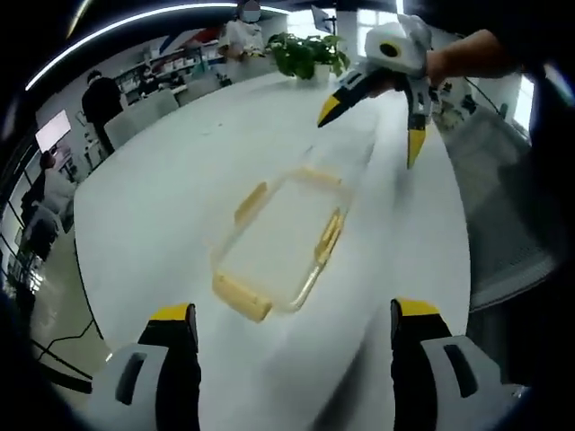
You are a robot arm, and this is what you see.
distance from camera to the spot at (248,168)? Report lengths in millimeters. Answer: Maybe 310 millimeters.
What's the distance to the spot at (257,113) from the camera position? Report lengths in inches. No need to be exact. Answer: It's 20 inches away.
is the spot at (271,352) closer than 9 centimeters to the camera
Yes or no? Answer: No.
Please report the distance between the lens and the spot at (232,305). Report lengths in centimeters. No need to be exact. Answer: Looks like 16 centimeters.
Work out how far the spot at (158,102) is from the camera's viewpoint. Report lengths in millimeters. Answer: The camera is 689 millimeters from the spot at (158,102).
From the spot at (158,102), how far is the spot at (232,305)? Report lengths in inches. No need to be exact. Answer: Just about 43 inches.
